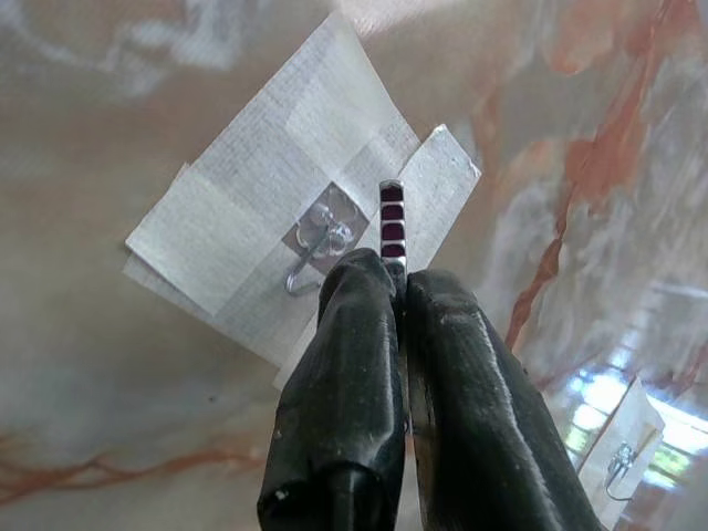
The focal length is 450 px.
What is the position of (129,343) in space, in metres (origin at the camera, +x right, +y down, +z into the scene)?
(-0.060, 0.023, 0.120)

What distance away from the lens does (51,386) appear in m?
0.11

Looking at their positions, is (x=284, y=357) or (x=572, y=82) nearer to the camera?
(x=284, y=357)

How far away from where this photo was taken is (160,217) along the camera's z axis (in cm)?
11.5

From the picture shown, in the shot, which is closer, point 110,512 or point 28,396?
point 28,396

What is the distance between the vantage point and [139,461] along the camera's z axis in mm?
131

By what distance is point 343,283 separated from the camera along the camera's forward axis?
82 mm

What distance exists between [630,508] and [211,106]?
16.50 inches

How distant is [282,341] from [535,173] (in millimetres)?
128

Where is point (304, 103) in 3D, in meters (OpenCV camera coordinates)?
(-0.013, -0.044, 0.127)

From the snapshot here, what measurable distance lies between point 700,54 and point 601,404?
21.0 centimetres

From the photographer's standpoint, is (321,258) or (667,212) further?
(667,212)

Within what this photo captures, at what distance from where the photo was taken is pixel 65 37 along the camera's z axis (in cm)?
9.4

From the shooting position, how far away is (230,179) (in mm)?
122

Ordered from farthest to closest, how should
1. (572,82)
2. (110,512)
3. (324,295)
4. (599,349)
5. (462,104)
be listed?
(599,349) → (572,82) → (462,104) → (110,512) → (324,295)

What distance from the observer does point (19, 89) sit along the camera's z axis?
0.09 metres

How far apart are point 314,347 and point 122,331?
2.88 inches

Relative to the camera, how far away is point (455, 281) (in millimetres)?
88

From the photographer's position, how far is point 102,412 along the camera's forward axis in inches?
4.76

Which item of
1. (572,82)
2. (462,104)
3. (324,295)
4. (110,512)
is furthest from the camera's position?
(572,82)

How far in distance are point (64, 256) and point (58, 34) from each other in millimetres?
48

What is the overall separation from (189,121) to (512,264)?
0.15 metres

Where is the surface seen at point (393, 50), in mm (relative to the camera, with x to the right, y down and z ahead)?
(13, -65, 138)
